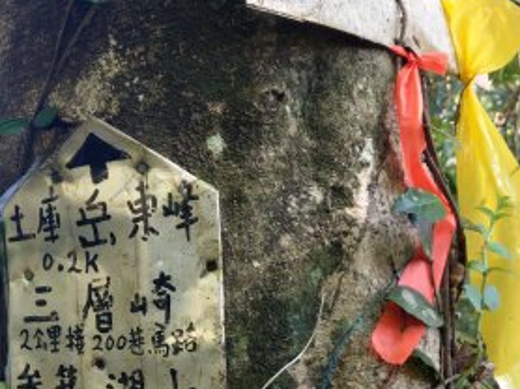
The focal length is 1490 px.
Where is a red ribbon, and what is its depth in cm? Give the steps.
Location: (416, 174)
Edge pixels: (404, 361), (423, 55)
Apparent size = sqrt((423 - 404)^2 + (361 - 55)^2) = 307 px
True size ≈ 17.7 cm
Distance = focal length * true size / apparent size = 1490 * 17.7 / 307 = 85.9 cm
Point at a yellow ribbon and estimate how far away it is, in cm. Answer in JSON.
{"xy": [515, 371], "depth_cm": 97.3}
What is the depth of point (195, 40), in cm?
83.8
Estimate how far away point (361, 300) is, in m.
0.83
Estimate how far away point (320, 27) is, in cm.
85.2
